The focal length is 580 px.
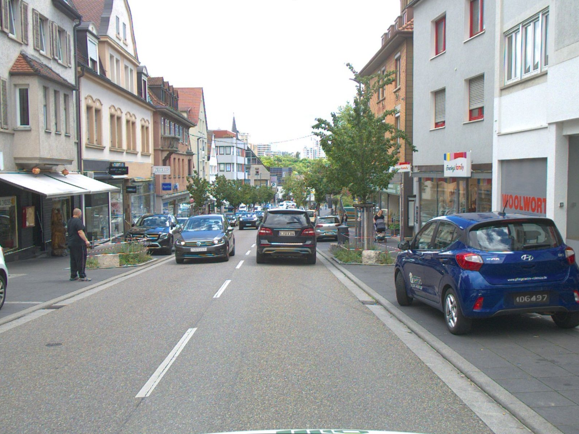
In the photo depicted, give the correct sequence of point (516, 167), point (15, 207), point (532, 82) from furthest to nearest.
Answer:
point (15, 207) → point (516, 167) → point (532, 82)

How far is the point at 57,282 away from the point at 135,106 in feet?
83.6

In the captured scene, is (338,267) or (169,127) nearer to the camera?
(338,267)

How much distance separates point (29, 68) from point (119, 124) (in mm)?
14381

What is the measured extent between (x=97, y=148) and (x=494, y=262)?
2555 centimetres

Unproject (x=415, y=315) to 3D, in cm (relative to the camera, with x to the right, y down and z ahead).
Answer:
(191, 143, 888)

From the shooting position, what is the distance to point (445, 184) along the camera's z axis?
26412mm

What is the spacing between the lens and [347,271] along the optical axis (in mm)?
15894

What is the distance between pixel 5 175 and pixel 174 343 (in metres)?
13.8

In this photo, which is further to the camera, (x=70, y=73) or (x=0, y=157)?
(x=70, y=73)

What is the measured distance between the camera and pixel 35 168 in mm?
20654

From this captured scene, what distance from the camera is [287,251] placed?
58.1 feet

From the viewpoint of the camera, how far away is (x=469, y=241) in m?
7.31

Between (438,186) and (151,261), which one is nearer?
(151,261)

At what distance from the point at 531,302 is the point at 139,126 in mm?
34684

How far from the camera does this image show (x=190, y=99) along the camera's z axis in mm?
79202

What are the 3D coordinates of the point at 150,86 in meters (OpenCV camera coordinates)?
(-11.58, -10.37, 48.76)

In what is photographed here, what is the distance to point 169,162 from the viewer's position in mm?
50347

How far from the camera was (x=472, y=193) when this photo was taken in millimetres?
24125

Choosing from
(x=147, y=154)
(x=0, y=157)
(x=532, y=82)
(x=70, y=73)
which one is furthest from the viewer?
(x=147, y=154)

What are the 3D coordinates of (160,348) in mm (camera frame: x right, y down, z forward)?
(-1497, 1450, 6783)

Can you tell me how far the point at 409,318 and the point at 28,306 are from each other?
21.4 feet

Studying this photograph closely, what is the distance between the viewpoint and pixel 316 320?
8.46m
